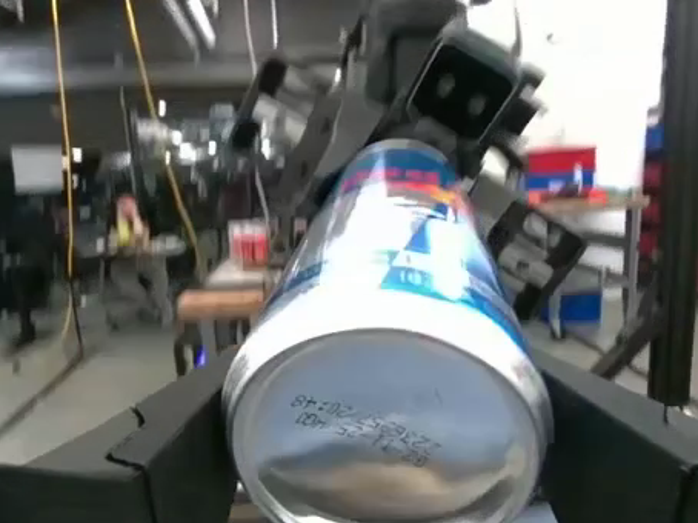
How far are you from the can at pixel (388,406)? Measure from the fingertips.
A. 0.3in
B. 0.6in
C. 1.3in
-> C
